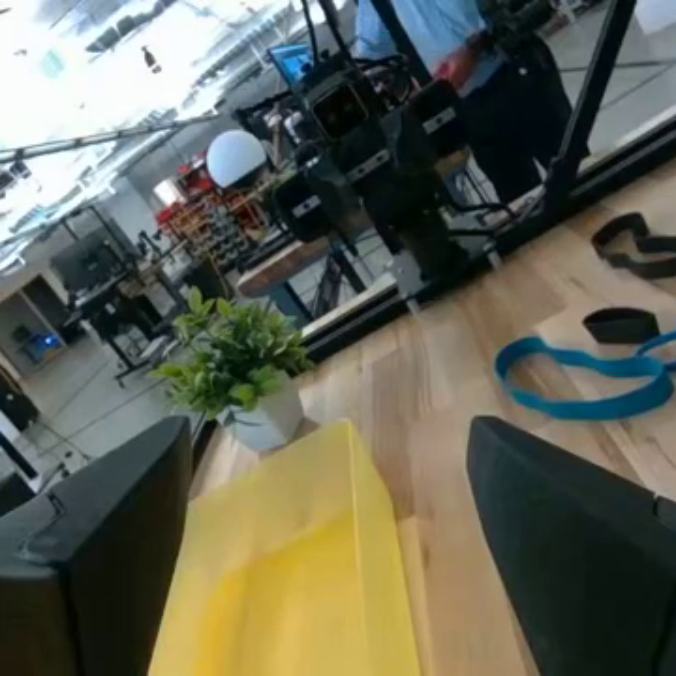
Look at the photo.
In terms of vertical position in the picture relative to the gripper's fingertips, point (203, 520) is further down.
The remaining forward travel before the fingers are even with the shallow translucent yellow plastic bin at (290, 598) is 0.24 meters.
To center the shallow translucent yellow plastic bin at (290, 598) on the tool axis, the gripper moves 0.01 meters left and 0.25 meters down.
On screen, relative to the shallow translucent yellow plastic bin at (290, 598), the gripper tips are higher.
